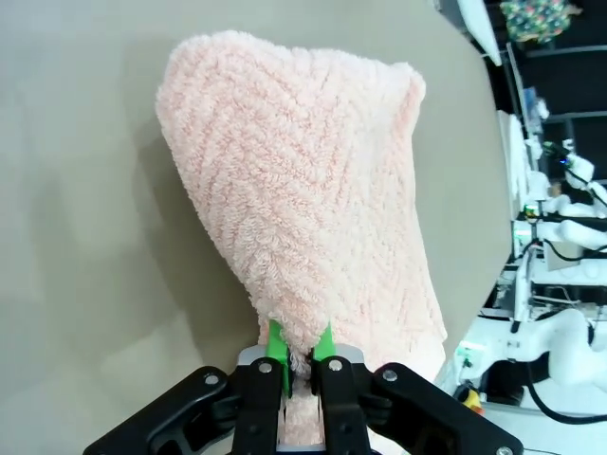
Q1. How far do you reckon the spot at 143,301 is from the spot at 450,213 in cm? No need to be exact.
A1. 44 cm.

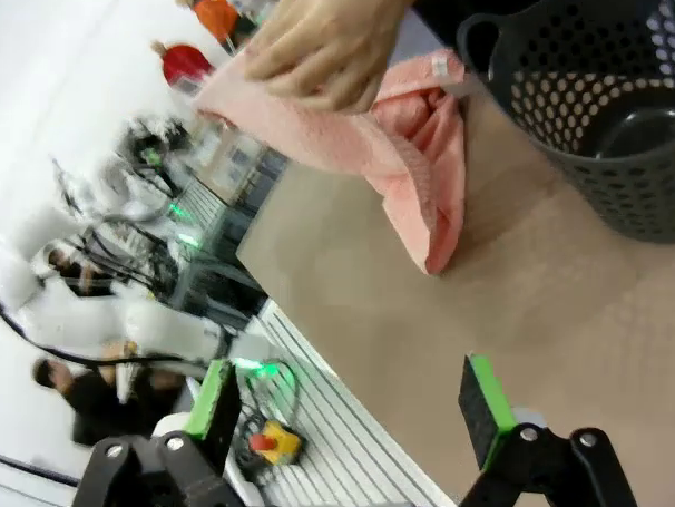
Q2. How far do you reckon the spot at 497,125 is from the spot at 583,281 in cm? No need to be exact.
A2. 31 cm.

